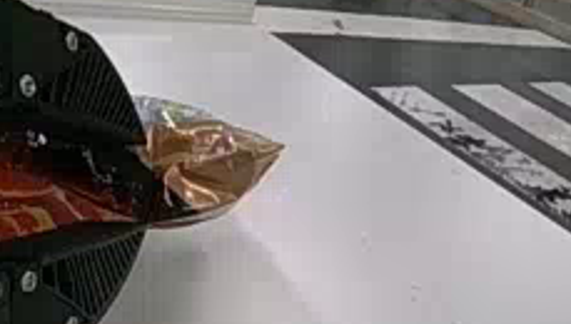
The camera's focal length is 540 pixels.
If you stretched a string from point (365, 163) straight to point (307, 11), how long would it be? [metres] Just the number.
3.91
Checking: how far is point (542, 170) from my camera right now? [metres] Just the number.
2.60
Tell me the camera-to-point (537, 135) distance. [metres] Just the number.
3.03
